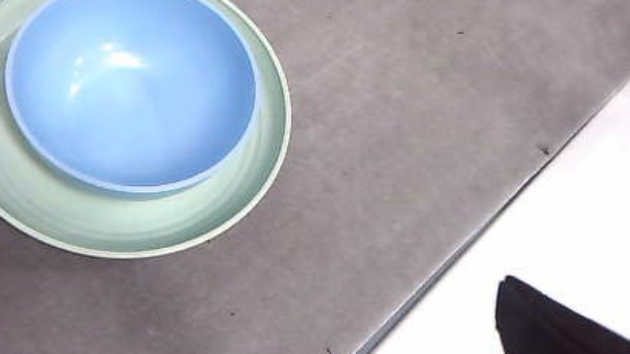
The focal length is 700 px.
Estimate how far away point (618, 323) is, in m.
0.436
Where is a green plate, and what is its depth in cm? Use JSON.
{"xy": [73, 216], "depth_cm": 38.0}
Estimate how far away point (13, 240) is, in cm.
38.4
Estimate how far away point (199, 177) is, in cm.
38.7
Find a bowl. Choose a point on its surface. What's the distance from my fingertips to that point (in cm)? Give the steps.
Where the fingertips would meet: pixel (249, 299), depth ≈ 12.3 cm
Bowl: pixel (131, 77), depth ≈ 43.8 cm
Ahead = object depth - fingertip depth = 43.8 - 12.3 = 31.5 cm
Right of the fingertips ≈ -7.2 cm
Down from the fingertips ≈ -6.4 cm
Distance = sqrt(ahead^2 + right^2 + down^2) = sqrt(31.5^2 + (-7.2)^2 + (-6.4)^2) = 32.9 cm
